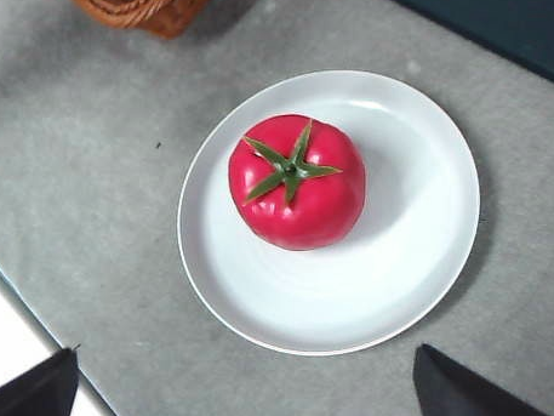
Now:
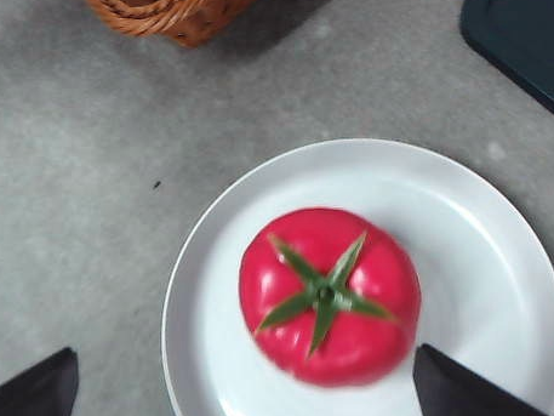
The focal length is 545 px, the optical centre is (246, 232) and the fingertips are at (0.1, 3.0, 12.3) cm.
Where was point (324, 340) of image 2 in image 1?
[292, 200]
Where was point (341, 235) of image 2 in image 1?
[296, 127]
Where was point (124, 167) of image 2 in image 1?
[130, 138]
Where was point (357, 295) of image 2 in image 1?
[312, 165]
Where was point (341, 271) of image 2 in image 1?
[299, 151]
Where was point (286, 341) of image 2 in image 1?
[267, 209]
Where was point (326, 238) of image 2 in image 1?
[286, 131]
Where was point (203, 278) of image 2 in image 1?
[205, 196]
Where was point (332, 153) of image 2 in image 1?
[290, 89]
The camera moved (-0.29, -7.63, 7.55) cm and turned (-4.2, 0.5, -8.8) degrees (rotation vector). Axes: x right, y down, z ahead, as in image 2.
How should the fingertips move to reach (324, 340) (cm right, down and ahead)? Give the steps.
Match in image 1: (292, 200)
Lens distortion: small
With the camera's turn undone = (292, 200) rotated by (4.2, -0.5, 8.8) degrees = (295, 167)
Disparity in y = 167 - 340 = -173 px
Pixels from centre = 167 - 232 = -65 px
Depth = (focal length * move down - pixels from centre * move ahead) / disparity = (545 * (-7.63) - (-65) * 7.55) / (-173) = (-4158.35 - (-490.75)) / (-173) = -3667.6 / (-173) = 21.2 cm
Right of the camera = (x - centre x) * depth / focal length = (324 - 246) * 21.2 / 545 = 3.0 cm
Down from the camera = (y - centre y) * depth / focal length = (340 - 232) * 21.2 / 545 = 4.2 cm
Offset = (right, down, depth) - fingertips = (3.0, 4.2, 21.2) - (0.1, 3.0, 12.3) = (2.9, 1.2, 8.9) cm
Between the fingers? no
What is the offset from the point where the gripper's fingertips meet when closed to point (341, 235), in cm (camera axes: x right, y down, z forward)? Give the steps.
Match in image 1: (296, 127)
Lens distortion: small
With the camera's turn undone = (296, 127) rotated by (4.2, -0.5, 8.8) degrees = (311, 94)
Disparity in y = 94 - 235 = -141 px
Pixels from centre = 94 - 232 = -138 px
Depth = (focal length * move down - pixels from centre * move ahead) / disparity = (545 * (-7.63) - (-138) * 7.55) / (-141) = (-4158.35 - (-1041.9)) / (-141) = -3116.45 / (-141) = 22.1 cm
Right of the camera = (x - centre x) * depth / focal length = (341 - 246) * 22.1 / 545 = 3.9 cm
Down from the camera = (y - centre y) * depth / focal length = (235 - 232) * 22.1 / 545 = 0.1 cm
Offset = (right, down, depth) - fingertips = (3.9, 0.1, 22.1) - (0.1, 3.0, 12.3) = (3.8, -2.9, 9.8) cm
Between the fingers? no
